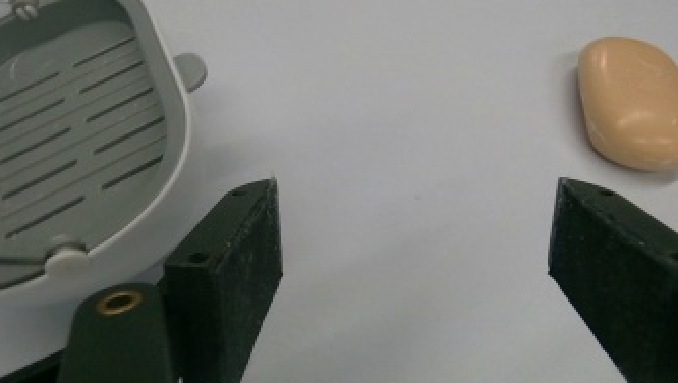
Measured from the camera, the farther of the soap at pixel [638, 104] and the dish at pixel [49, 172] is the soap.
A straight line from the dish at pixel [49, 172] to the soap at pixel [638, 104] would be 10 inches long.
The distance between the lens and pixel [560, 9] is 11 inches.
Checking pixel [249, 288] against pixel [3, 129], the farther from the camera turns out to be pixel [3, 129].
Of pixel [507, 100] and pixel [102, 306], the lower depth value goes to pixel [102, 306].
